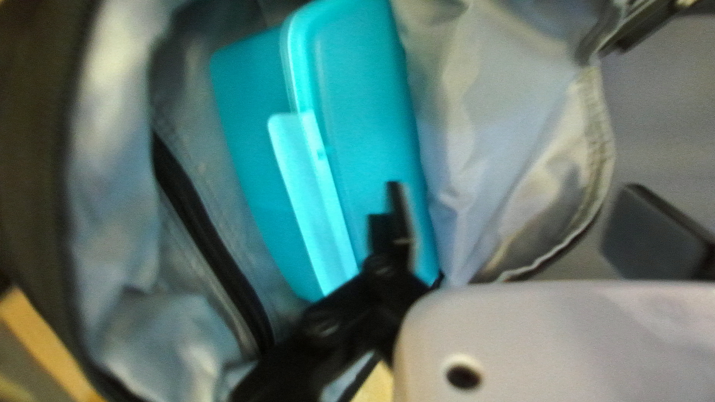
Of the spot at pixel (167, 255) and the spot at pixel (82, 213), is the latter farther from the camera? True or false? Answer: False.
Which lies at a shorter distance from the camera: the spot at pixel (599, 152) or the lunch box near (358, 111)? Reply in plain English. Answer: Should be the lunch box near (358, 111).
How much distance separates the camera from the spot at pixel (276, 239) (inches)? Reply in plain English. Answer: The camera is 8.9 inches from the spot at pixel (276, 239).
I want to know how far the spot at pixel (534, 86) is from the camera. Use inches. Reply in plain English. Answer: About 9.4 inches from the camera.
depth from camera for the spot at pixel (344, 38)
Use inches. Reply in plain English. Answer: It's roughly 6.9 inches from the lens.
